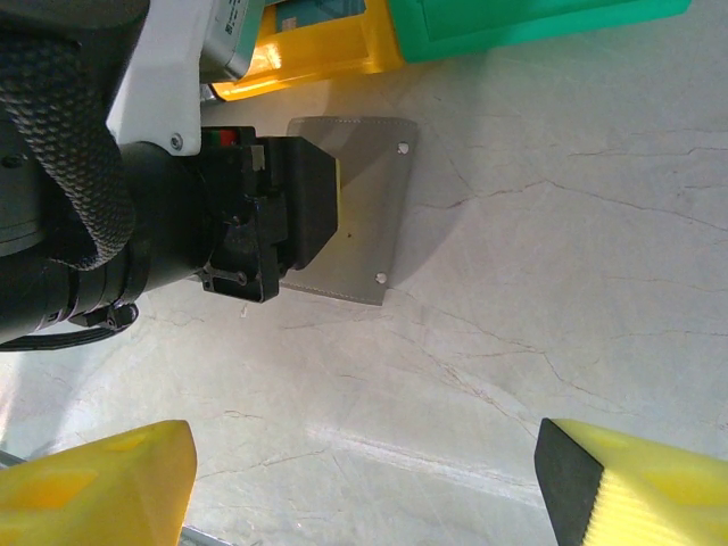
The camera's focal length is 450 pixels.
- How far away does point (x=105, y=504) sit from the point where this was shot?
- 2.5 in
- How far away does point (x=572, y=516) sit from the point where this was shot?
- 3.1 in
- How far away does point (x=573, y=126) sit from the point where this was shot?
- 8.6 in
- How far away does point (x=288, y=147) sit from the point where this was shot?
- 7.4 in
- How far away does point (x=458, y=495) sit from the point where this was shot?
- 9.5 in
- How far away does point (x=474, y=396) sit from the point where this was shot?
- 9.4 in
